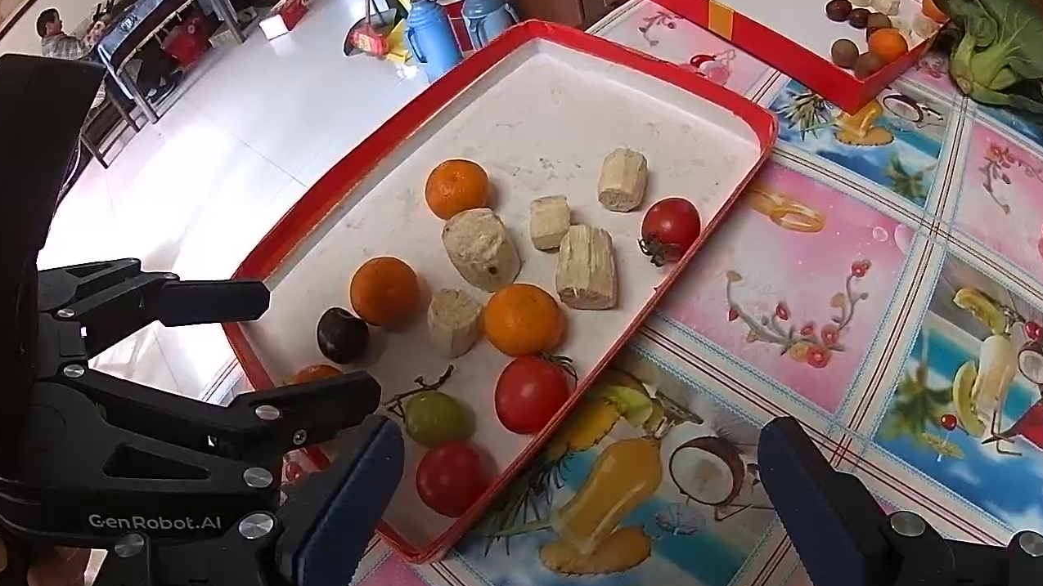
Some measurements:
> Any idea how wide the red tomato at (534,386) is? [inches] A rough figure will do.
1 inch
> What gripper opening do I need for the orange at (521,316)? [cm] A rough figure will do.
4 centimetres
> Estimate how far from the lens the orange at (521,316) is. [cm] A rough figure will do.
22 centimetres
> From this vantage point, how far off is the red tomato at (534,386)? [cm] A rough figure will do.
21 centimetres
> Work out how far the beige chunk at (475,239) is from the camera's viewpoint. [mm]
244 millimetres
